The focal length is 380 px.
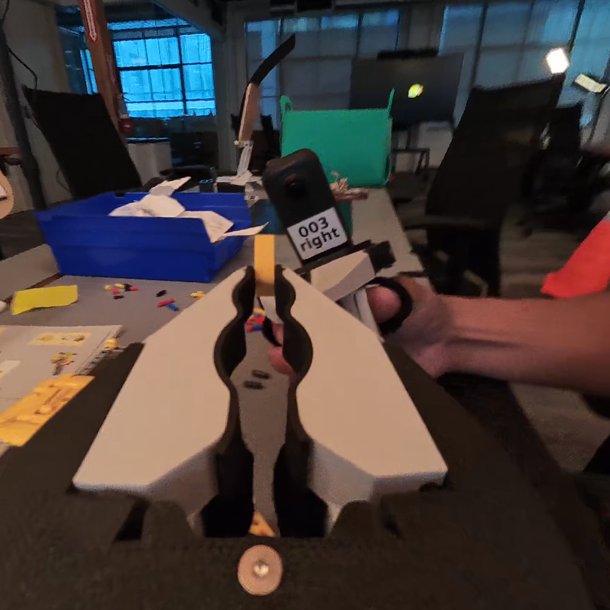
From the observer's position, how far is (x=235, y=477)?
0.805 ft

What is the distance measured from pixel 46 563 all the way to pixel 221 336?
56 millimetres

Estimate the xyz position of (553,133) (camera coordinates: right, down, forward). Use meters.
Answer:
(1.990, -1.391, 3.295)

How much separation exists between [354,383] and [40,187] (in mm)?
900

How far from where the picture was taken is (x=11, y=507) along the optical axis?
5.6cm

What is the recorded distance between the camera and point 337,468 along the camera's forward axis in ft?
0.22

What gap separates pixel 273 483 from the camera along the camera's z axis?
0.25 metres

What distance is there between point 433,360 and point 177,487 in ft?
0.88

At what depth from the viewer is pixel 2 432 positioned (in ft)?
0.64

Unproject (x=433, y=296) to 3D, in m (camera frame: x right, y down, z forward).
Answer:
(0.094, -0.007, 0.293)

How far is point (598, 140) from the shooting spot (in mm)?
5084

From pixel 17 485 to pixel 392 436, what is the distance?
66mm

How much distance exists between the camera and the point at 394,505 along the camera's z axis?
63 mm

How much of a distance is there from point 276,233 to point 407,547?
0.81m

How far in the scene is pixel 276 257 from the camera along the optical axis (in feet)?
2.21

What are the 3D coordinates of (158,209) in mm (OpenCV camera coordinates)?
(-278, -179, 685)

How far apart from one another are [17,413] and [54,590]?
8.57 inches

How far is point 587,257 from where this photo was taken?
2.06 m
